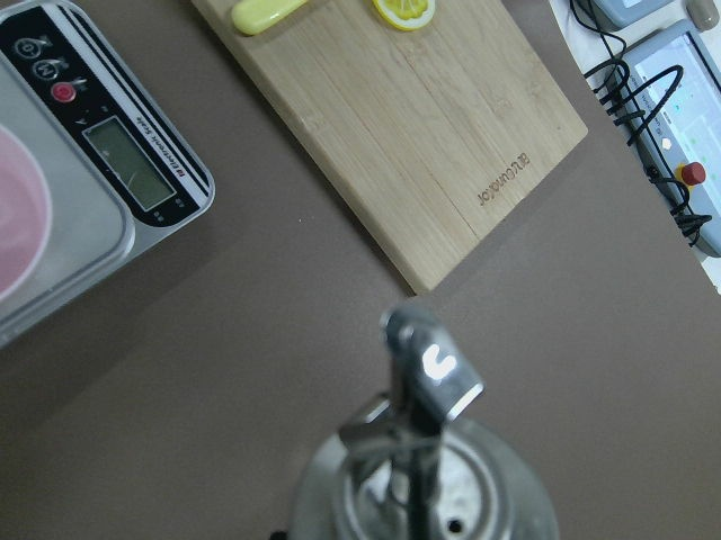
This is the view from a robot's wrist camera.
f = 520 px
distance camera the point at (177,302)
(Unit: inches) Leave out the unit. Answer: 12.1
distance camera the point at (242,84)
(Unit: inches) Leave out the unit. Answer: 13.8
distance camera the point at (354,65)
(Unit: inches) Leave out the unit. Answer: 14.7
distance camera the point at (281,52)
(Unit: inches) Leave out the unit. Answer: 13.8
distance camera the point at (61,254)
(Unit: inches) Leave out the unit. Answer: 10.0
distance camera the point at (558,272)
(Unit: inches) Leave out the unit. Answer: 17.5
